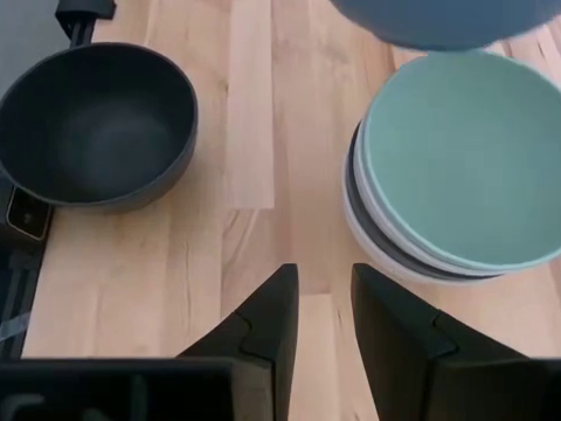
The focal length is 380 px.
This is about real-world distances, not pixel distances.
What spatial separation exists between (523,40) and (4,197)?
0.56 metres

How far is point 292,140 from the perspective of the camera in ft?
1.22

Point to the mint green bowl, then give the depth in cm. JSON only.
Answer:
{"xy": [478, 158], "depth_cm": 27.0}

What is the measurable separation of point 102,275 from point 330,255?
7.50 inches

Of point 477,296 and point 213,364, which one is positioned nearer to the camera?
point 213,364

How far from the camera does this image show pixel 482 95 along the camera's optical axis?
26.5 centimetres

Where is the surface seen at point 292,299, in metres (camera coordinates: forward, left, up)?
(0.085, -0.003, -0.020)

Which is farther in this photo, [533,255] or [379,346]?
[533,255]

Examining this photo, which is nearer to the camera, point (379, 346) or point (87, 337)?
point (379, 346)

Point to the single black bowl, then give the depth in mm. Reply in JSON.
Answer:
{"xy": [96, 122], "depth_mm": 343}

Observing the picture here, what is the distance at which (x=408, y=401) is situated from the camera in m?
0.07

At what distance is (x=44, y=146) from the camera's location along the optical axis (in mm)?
317

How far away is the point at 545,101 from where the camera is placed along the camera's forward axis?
0.25m

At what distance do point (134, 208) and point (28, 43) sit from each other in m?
1.48

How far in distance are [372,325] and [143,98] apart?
32.1 centimetres

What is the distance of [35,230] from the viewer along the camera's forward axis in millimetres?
307

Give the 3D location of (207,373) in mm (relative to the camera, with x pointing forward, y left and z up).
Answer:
(35, 7, -15)

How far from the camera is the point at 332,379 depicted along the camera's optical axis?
28.8cm

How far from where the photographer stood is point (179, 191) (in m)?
0.35
